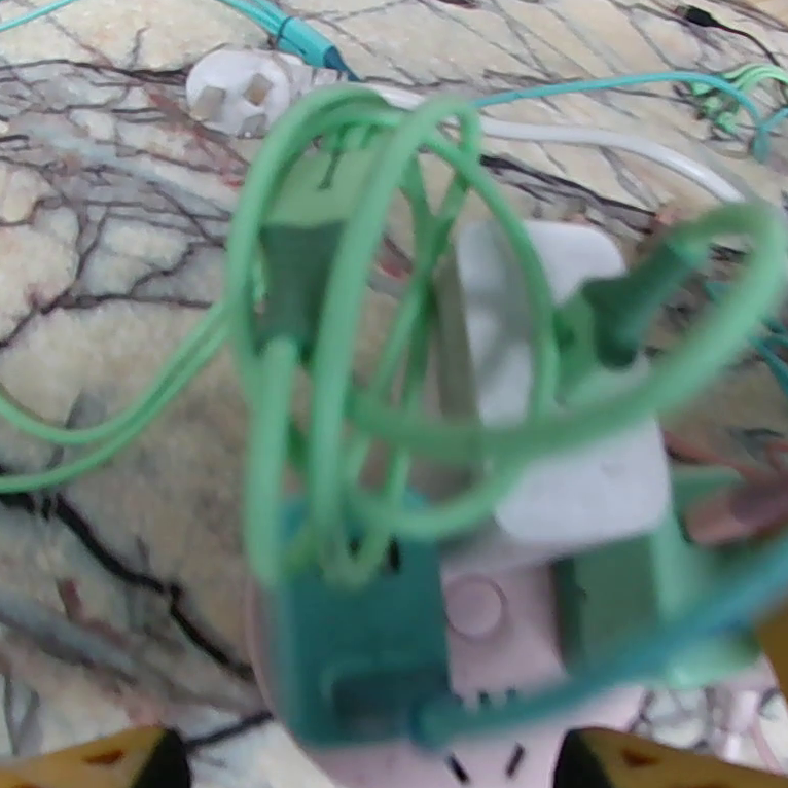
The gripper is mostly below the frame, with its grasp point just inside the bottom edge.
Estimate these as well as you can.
- the pink socket at (500, 616) lateral offset from jaws (centimeters): 3.4 right
- the white adapter at (601, 493) left/right of gripper: right
- the white adapter at (601, 493) offset above or below gripper aim (wrist camera) (centimeters): 2.9 up
- tool tip to the pink socket at (500, 616) along axis (centimeters): 4.9
- the white adapter at (601, 493) z-depth (centimeters): 9.8
